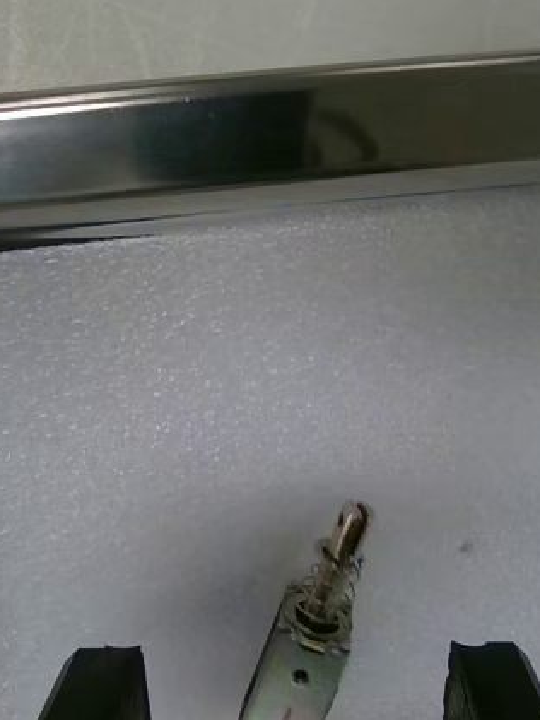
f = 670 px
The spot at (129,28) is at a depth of 3.8 inches.
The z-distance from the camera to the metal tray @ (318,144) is 3.0 inches.
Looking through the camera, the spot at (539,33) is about 4.0 inches away.
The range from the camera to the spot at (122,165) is 3.0 inches.
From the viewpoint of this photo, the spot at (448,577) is 5.2 inches away.
